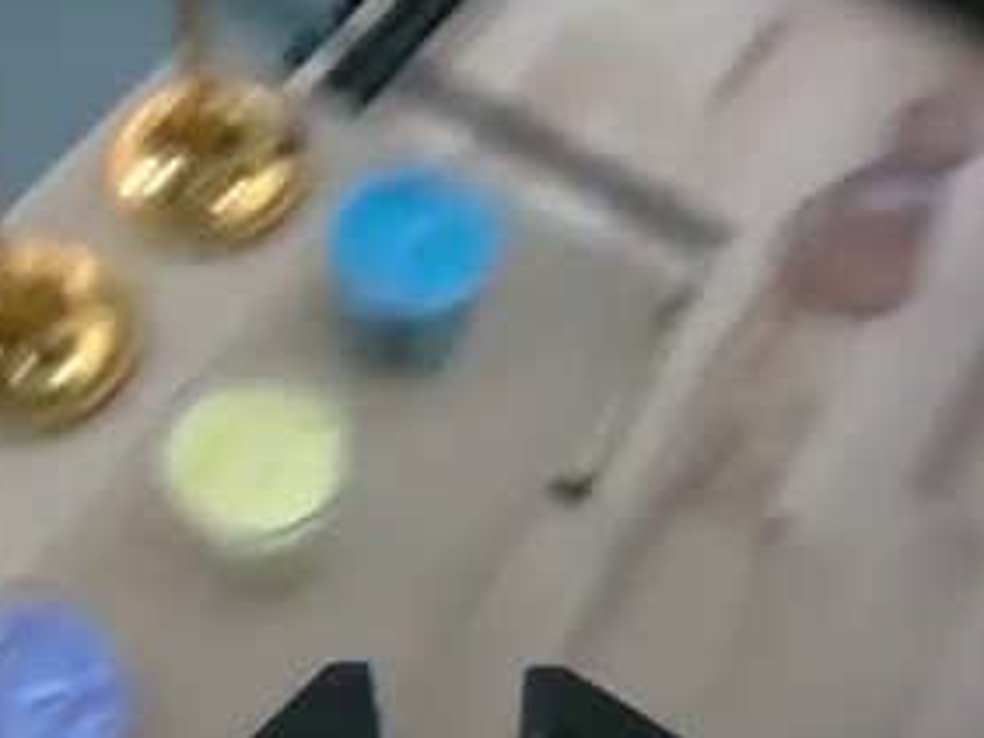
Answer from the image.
Is the blue candle located at (421, 222)'s width under 20 mm?
A: No
B: Yes
Answer: A
How much jaw opening does the yellow candle located at (257, 435) require?
A: 94 mm
B: 186 mm
C: 47 mm
D: 369 mm
Answer: C
Compute the depth of the small round purple candle located at (15, 694) in camera coordinates.
A: 270 mm
B: 1131 mm
C: 552 mm
Answer: A
How far is the blue candle located at (421, 222) from where the picture was taken?
A: 163 mm
B: 332 mm
Answer: B
